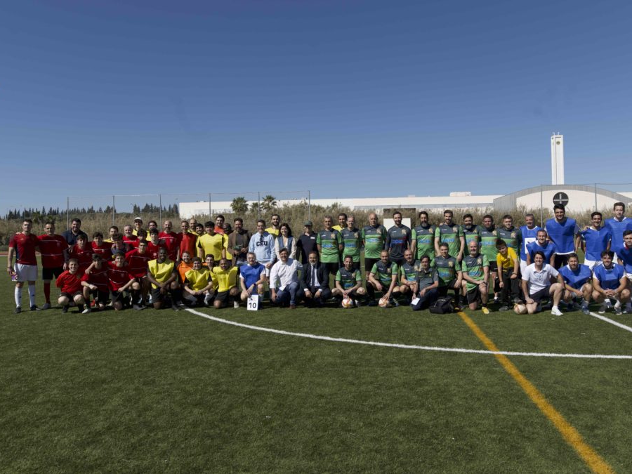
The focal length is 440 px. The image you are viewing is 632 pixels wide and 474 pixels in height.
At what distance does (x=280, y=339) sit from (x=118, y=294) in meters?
4.59

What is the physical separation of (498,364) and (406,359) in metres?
1.09

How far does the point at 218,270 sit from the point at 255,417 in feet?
19.7

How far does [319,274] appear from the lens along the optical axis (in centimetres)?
943

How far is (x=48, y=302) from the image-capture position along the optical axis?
9717 mm

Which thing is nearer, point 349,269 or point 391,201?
point 349,269

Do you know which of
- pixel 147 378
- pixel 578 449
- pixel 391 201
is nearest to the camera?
pixel 578 449

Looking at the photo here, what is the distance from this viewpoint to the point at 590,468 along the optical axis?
117 inches

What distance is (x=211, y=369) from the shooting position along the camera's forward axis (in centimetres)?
528

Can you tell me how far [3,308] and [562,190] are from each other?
4397cm

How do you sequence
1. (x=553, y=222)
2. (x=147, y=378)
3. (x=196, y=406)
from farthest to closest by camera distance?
1. (x=553, y=222)
2. (x=147, y=378)
3. (x=196, y=406)

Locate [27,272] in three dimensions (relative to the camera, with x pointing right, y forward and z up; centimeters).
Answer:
(-599, 950, -75)

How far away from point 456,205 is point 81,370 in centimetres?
5462

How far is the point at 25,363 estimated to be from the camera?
18.8 feet

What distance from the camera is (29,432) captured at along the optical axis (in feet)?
12.6

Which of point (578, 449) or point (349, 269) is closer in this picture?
point (578, 449)

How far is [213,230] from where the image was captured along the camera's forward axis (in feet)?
34.0

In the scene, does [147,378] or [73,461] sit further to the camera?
[147,378]

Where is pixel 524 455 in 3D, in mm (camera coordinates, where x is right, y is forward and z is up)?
(1535, 3164, -1610)

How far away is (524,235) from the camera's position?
9157 mm

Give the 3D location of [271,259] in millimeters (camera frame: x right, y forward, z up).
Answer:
(-991, 9942, -507)

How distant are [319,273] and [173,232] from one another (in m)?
3.85

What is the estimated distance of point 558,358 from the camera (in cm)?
531
